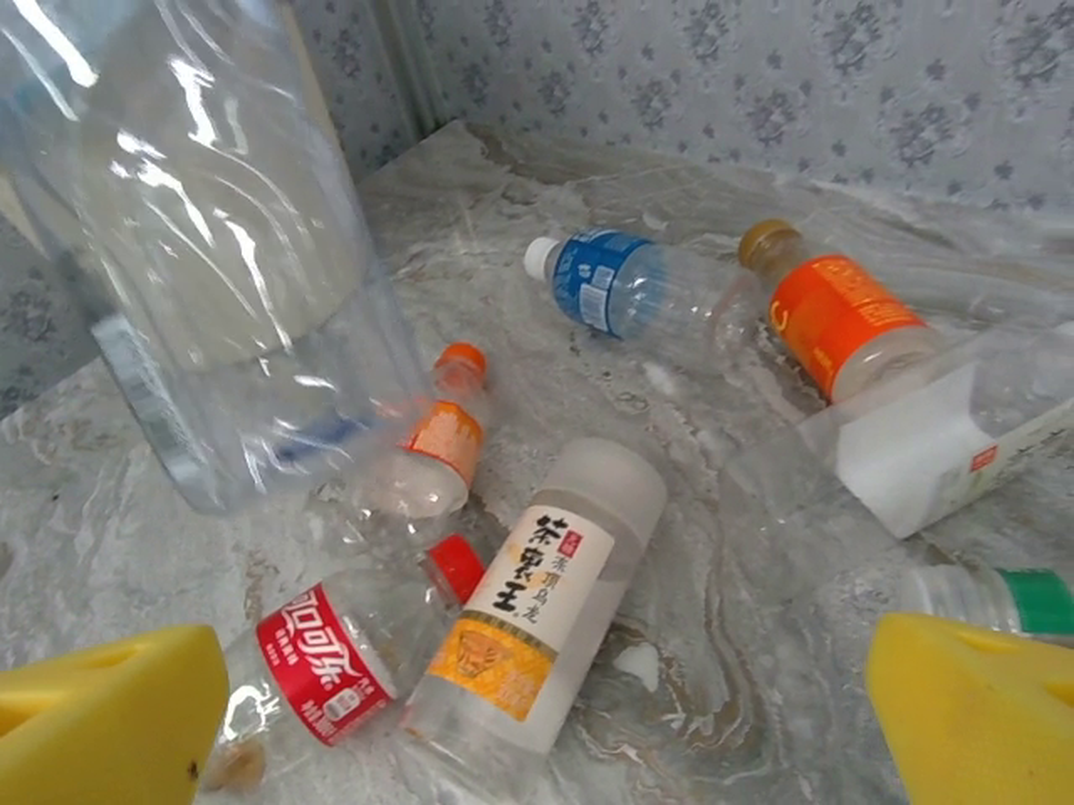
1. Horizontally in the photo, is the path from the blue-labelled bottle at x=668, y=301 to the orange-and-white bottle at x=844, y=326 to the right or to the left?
right
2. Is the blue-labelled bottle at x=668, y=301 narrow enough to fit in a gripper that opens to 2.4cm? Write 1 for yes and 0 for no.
0
